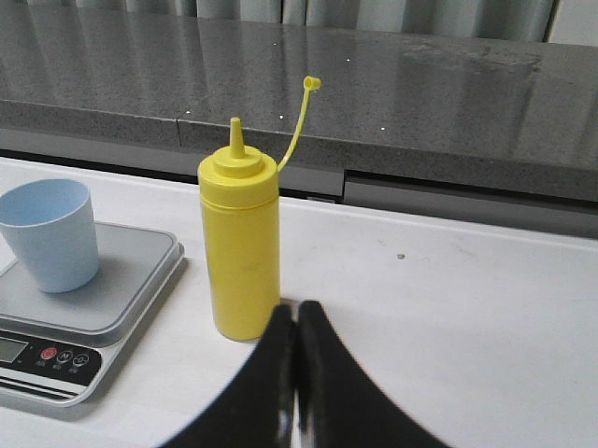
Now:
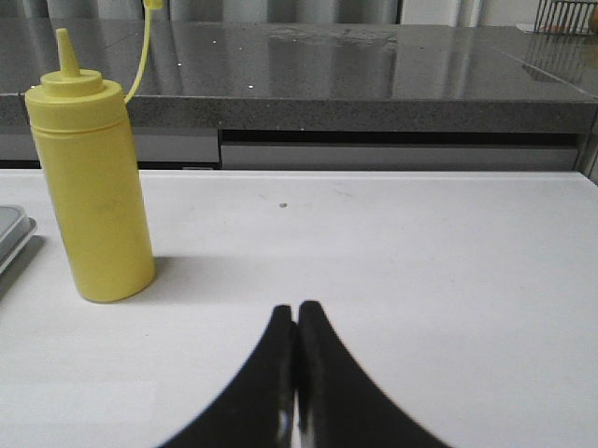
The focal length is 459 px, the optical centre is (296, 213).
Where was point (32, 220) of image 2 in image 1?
[181, 246]
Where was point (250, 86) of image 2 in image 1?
[382, 128]
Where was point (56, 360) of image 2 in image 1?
[197, 393]
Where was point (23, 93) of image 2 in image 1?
[180, 120]
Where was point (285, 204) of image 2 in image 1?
[403, 256]
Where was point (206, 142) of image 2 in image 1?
[332, 176]
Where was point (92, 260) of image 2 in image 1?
[234, 312]
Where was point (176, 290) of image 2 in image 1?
hidden
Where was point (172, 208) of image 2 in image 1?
[296, 244]
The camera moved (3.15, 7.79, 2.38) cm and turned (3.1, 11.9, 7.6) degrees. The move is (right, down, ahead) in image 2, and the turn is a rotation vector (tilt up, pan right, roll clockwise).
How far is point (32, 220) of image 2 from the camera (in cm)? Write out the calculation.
In image 1: (181, 246)
Lens distortion: small
Corrected for the turn = (181, 246) rotated by (-3.1, -11.9, -7.6) degrees = (79, 298)
Parallax in y = 298 - 220 = 78 px
Pixels from centre = 298 - 213 = 85 px
Depth = (focal length * move down - pixels from centre * move ahead) / parallax = (459 * 7.79 - 85 * 2.38) / 78 = (3575.61 - 202.3) / 78 = 3373.31 / 78 = 43.2 cm
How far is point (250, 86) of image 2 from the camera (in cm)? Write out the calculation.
In image 1: (382, 128)
Lens distortion: small
Corrected for the turn = (382, 128) rotated by (-3.1, -11.9, -7.6) degrees = (276, 150)
Parallax in y = 150 - 86 = 64 px
Pixels from centre = 150 - 213 = -63 px
Depth = (focal length * move down - pixels from centre * move ahead) / parallax = (459 * 7.79 - (-63) * 2.38) / 64 = (3575.61 - (-149.94)) / 64 = 3725.55 / 64 = 58.2 cm
